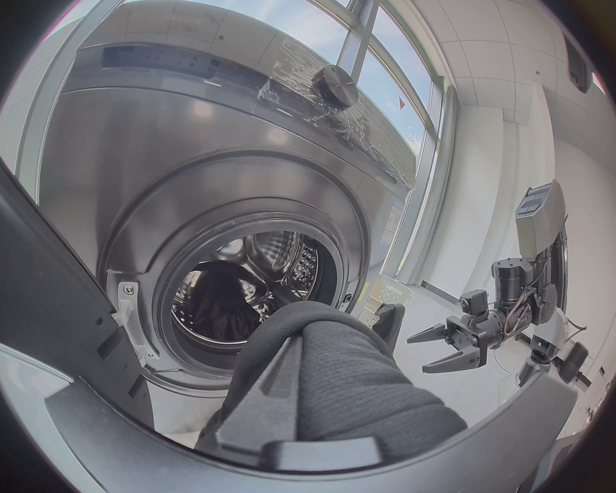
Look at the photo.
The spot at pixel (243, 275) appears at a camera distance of 528 millimeters.
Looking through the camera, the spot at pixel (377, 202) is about 293 millimeters away.
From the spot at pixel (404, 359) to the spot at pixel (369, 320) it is 442 millimeters.
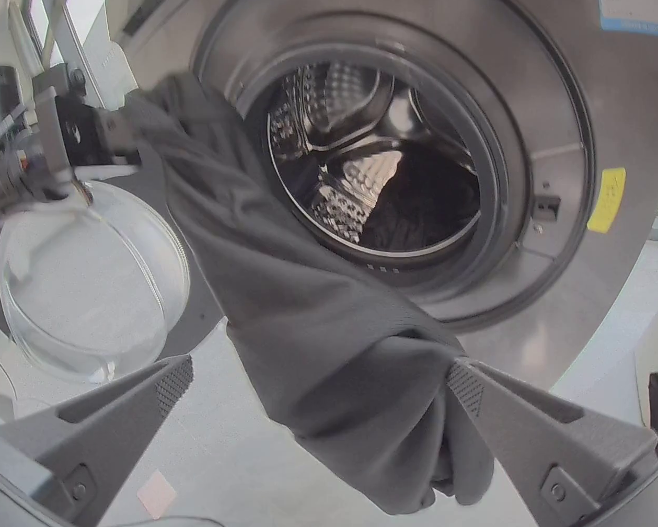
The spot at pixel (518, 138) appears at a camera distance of 163 millimeters.
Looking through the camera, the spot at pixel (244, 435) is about 567 millimeters away.
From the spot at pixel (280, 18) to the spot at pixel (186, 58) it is 139 millimeters.
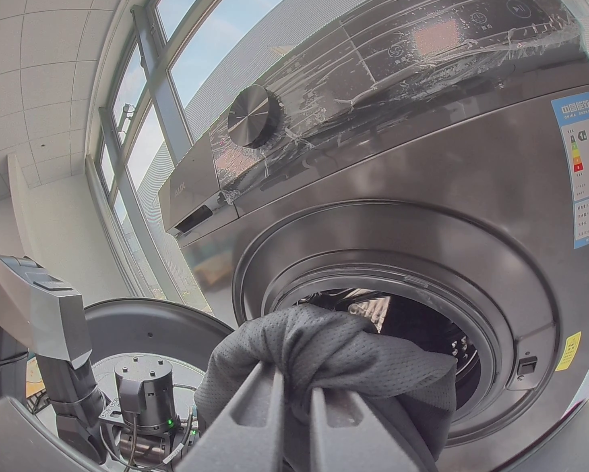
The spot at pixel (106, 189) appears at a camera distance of 2769 millimeters.
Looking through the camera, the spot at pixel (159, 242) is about 2140 millimeters away.
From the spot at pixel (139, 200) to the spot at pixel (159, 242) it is 588 millimeters.
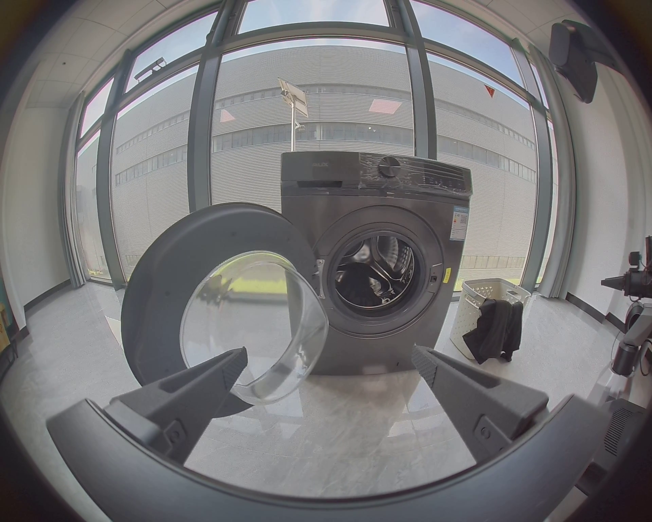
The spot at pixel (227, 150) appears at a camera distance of 984 millimeters.
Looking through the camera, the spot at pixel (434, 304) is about 565 millimeters away.
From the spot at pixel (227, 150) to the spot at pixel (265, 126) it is 303 millimeters.
